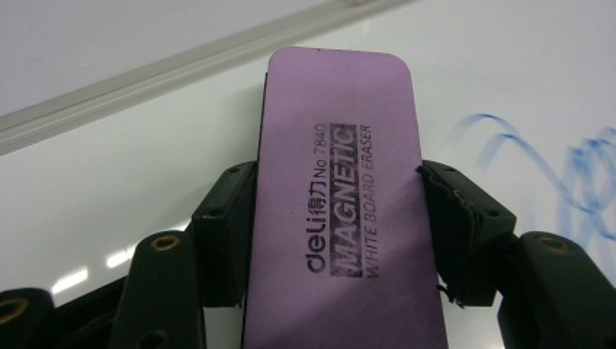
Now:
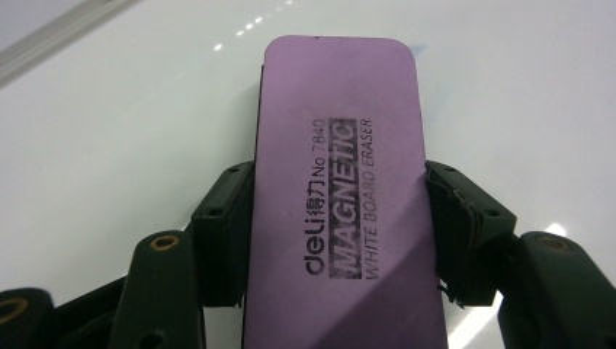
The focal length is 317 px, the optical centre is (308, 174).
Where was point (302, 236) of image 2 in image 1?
moved
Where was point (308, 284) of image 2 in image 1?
moved
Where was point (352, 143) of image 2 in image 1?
moved
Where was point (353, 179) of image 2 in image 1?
moved
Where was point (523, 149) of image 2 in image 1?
out of view
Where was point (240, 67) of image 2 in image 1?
[491, 96]
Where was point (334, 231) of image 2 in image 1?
moved
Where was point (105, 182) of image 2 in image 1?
hidden
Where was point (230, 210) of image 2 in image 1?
on the gripper
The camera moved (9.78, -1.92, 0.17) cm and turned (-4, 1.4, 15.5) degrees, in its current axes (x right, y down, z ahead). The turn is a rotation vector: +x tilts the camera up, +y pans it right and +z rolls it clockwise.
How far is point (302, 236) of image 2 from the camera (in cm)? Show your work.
Same point in image 1: it moved, so can't triangulate
Depth ≈ 7.9 cm
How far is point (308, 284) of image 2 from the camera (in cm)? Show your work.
Same point in image 1: it moved, so can't triangulate
Depth ≈ 7.6 cm
